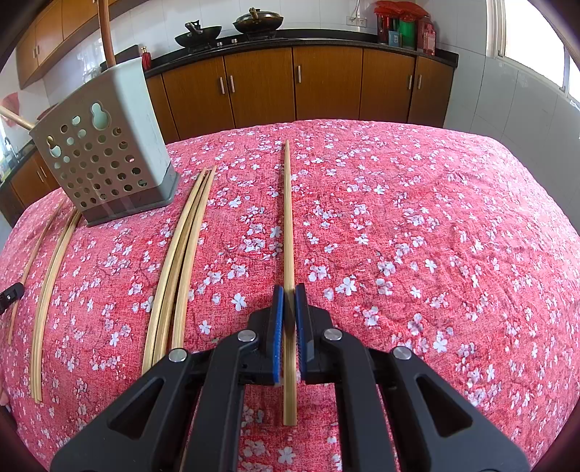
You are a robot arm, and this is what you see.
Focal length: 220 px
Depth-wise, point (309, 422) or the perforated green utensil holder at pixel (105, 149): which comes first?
point (309, 422)
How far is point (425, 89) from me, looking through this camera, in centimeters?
105.2
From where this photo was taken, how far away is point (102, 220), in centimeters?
18.1
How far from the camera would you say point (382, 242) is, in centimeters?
14.7
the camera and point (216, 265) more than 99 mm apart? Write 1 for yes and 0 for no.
1
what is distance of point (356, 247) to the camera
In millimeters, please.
146
